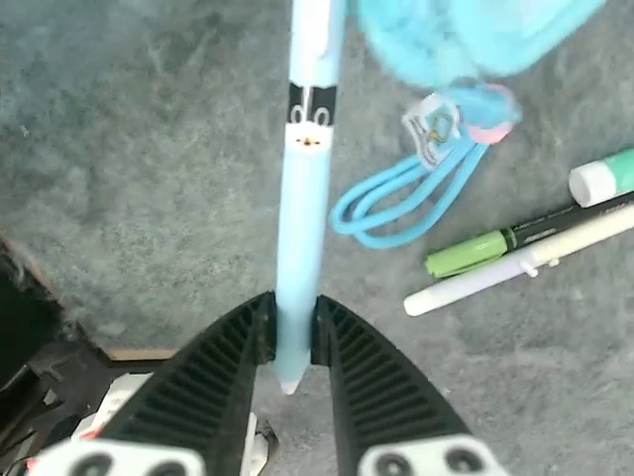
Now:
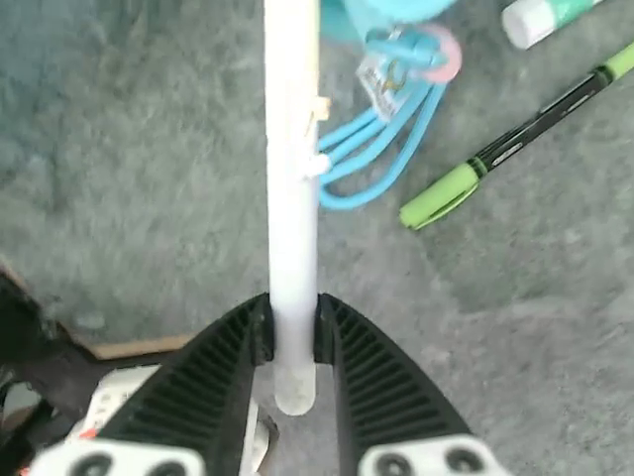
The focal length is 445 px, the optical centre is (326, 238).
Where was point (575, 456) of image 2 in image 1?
out of view
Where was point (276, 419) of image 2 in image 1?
[277, 432]
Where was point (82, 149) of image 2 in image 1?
[123, 165]
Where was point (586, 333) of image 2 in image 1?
[581, 384]
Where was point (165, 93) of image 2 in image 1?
[212, 121]
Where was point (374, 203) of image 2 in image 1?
[398, 245]
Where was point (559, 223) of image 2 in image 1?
[570, 281]
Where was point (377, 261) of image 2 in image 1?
[393, 298]
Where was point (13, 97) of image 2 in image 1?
[60, 108]
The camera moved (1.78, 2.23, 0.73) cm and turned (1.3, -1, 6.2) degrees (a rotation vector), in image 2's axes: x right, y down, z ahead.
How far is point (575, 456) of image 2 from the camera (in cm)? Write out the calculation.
In image 1: out of view, so can't triangulate
Depth by eye: about 28.8 cm
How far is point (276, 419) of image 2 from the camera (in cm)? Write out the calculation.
In image 1: (277, 432)
Lens distortion: small
With the camera's turn undone = (277, 432) rotated by (-1.3, 1, -6.2) degrees = (306, 448)
Disparity in x = 306 - 276 = 30 px
Pixels from centre = 306 - 326 = -20 px
Depth = (focal length * move right - pixels from centre * move ahead) / disparity = (445 * 1.78 - (-20) * 0.73) / 30 = (792.1 - (-14.6)) / 30 = 806.7 / 30 = 26.9 cm
